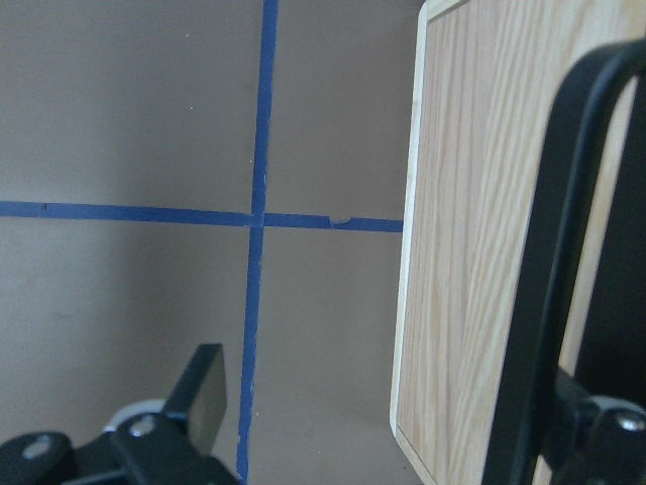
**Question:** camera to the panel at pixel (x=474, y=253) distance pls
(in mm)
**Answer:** About 265 mm.

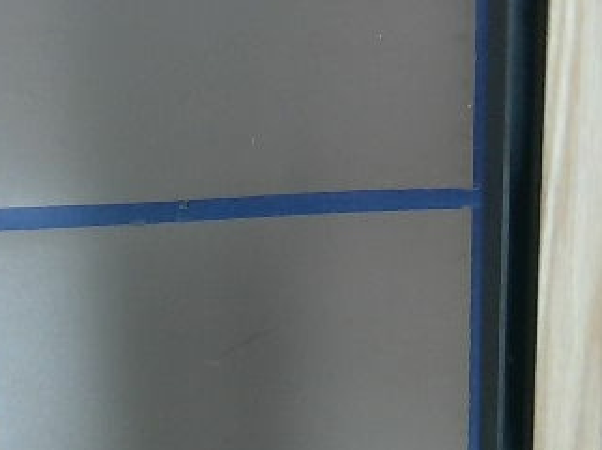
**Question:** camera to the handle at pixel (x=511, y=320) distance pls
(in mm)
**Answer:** About 156 mm.

